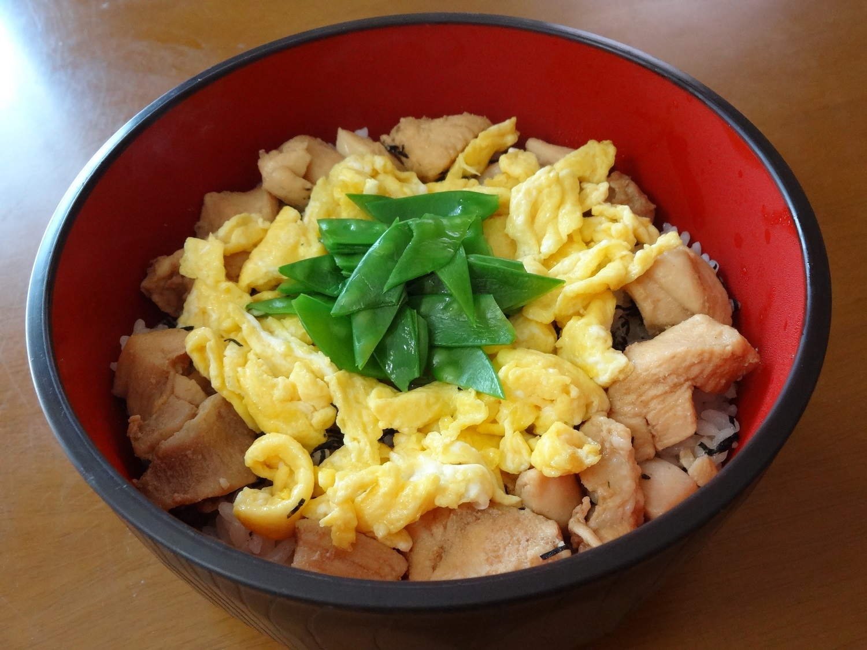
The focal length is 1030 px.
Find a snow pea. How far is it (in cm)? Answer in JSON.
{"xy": [429, 205], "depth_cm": 25.5}
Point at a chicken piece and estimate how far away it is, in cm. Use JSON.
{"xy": [480, 542], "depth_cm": 20.4}
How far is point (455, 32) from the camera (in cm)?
27.0
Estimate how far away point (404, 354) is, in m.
0.230
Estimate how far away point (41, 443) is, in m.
0.257
